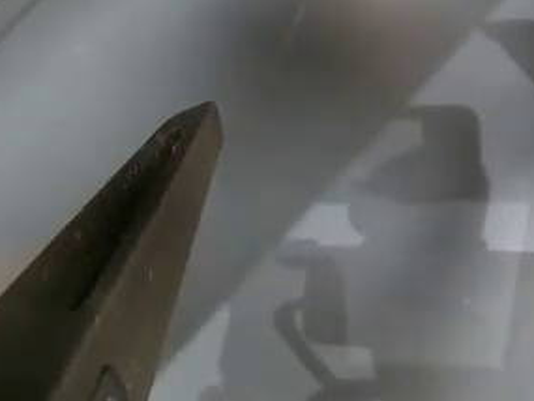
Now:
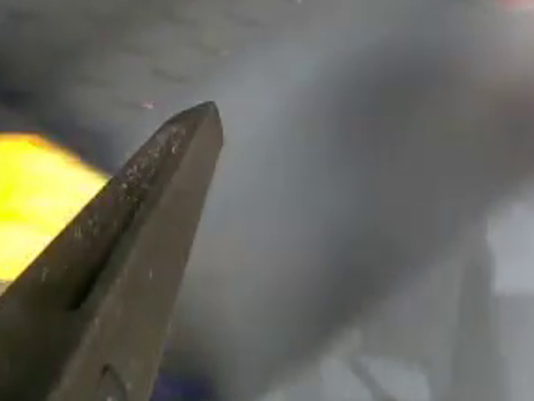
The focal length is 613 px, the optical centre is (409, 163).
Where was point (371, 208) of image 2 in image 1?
hidden
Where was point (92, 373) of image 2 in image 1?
on the gripper
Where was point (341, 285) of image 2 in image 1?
hidden
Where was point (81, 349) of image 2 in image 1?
on the gripper
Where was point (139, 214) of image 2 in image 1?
on the gripper
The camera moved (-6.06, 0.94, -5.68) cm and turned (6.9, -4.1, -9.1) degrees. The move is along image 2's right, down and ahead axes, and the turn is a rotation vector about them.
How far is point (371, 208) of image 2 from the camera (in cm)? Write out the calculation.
Match in image 1: hidden, so can't triangulate
Estimated depth ≈ 26.7 cm
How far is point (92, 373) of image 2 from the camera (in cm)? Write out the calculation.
Match in image 1: it moves with the camera, so can't triangulate
Estimated depth ≈ 7.3 cm
